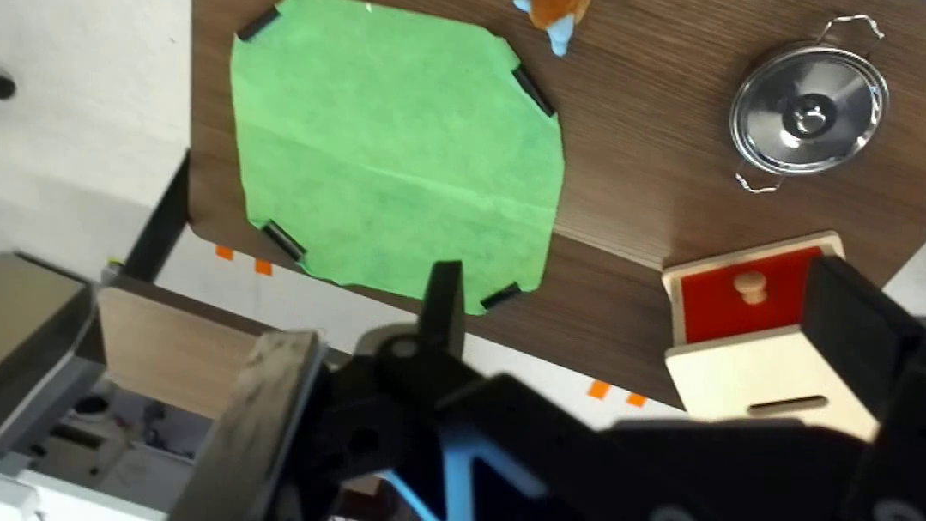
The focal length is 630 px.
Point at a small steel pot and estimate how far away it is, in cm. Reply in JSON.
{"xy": [810, 103], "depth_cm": 44.3}
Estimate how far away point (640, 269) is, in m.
0.58
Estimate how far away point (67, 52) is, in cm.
142.1
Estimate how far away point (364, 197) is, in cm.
59.6
